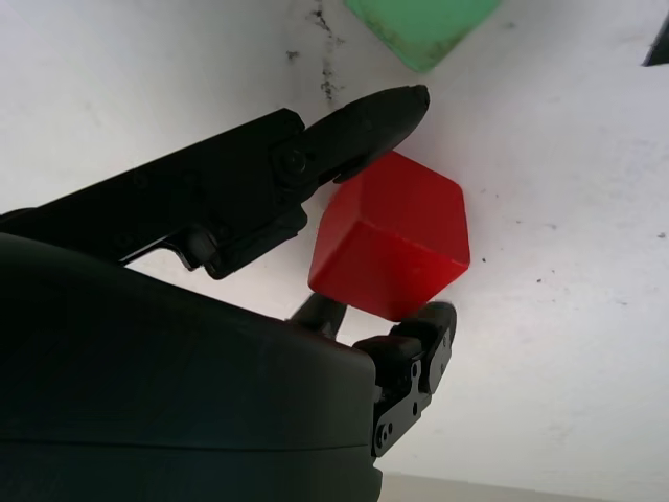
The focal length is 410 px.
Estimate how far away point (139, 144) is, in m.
0.183
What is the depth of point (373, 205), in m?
0.141
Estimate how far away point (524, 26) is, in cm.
12.9
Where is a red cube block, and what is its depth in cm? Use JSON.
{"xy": [392, 246], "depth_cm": 14.1}
